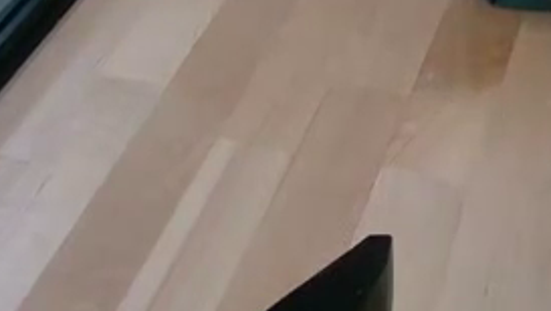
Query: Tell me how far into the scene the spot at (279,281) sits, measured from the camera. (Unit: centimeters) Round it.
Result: 31cm.
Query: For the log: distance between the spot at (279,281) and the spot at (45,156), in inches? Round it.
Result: 6in.
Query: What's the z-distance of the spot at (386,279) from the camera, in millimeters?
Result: 91mm.
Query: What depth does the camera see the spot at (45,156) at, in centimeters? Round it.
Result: 40cm.
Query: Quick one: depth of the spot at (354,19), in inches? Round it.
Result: 16in.
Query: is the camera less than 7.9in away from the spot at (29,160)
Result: No.
